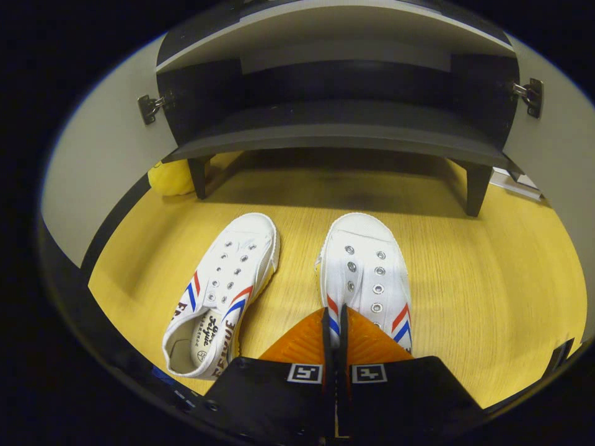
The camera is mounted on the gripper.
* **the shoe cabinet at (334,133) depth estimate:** 177 mm
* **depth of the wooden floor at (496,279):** 135 mm
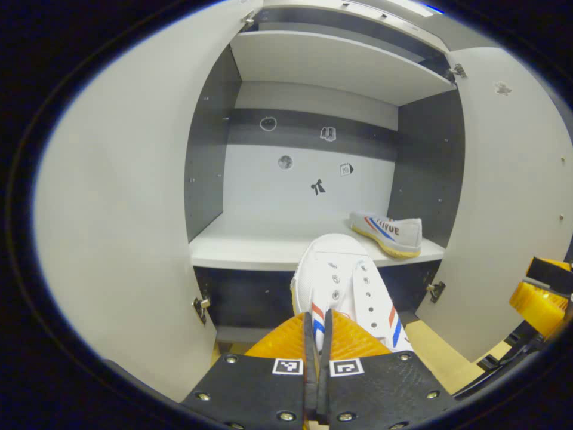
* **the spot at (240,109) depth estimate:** 279 mm
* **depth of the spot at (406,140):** 293 mm
